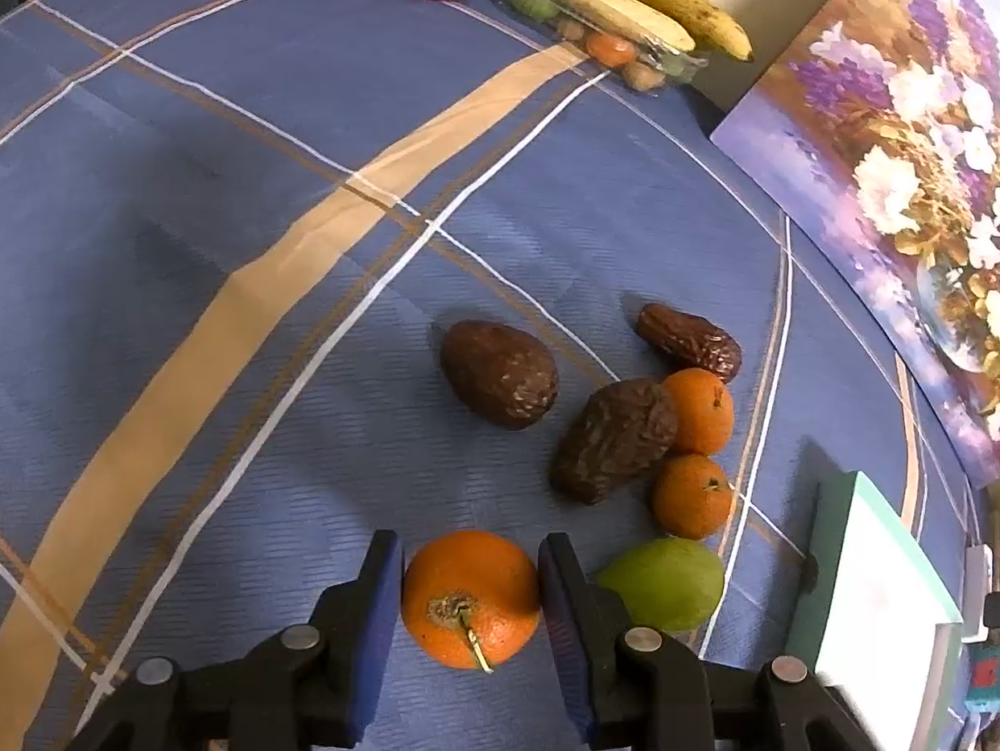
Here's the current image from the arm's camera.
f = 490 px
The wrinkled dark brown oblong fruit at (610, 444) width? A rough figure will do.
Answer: Best guess: 4 cm.
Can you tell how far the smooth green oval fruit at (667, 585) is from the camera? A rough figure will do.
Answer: Estimated at 16 cm.
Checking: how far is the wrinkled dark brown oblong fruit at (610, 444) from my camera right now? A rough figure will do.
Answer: Somewhere near 18 cm.
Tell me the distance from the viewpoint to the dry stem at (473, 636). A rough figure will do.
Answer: 10 cm from the camera.
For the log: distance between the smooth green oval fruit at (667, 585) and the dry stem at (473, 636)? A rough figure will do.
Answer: roughly 9 cm
